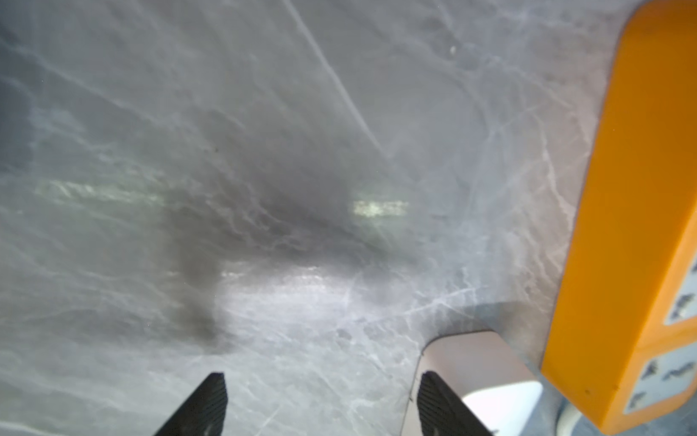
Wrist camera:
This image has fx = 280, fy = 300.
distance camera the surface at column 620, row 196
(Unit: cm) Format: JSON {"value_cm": 10.5}
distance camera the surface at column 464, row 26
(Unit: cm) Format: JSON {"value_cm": 8.2}
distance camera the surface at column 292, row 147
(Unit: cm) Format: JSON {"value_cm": 8.1}
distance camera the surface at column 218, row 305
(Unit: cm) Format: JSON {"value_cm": 9.3}
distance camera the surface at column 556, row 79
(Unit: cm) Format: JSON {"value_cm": 9.6}
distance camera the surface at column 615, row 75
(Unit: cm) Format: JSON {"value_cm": 9.9}
